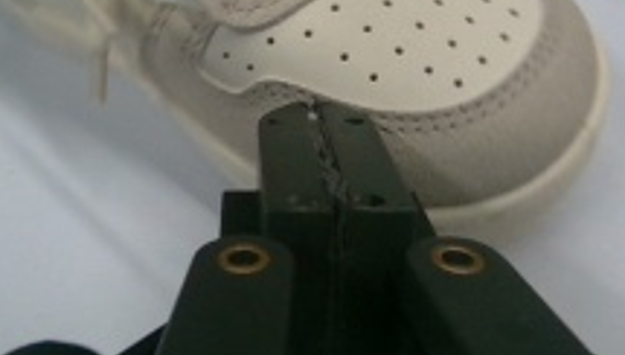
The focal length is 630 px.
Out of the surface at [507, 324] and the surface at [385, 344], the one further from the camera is the surface at [385, 344].
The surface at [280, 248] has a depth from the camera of 7.4 centimeters.
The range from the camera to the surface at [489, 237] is 11.3 centimeters.
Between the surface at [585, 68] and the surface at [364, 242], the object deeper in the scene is the surface at [585, 68].
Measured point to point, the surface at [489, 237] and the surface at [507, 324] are 5.2 centimeters apart.
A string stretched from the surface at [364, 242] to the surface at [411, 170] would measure 2.2 centimeters.
